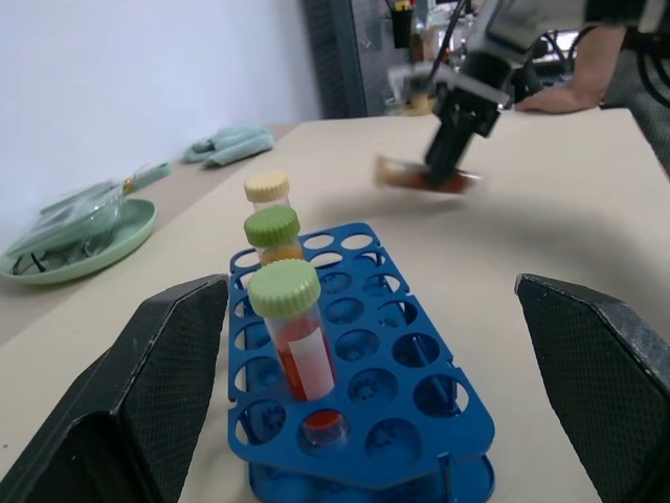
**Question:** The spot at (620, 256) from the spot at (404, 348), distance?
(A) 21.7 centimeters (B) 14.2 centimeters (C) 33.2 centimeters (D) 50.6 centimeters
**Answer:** A

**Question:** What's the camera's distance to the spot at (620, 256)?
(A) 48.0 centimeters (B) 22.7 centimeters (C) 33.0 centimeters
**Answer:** C

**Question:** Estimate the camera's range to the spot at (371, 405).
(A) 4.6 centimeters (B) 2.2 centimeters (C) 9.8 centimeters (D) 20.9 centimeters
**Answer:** D

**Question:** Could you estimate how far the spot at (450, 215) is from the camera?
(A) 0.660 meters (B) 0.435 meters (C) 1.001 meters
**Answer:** B

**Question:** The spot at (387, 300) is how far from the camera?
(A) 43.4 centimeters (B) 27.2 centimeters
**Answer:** B

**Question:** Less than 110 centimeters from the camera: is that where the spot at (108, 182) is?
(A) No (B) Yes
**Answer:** B

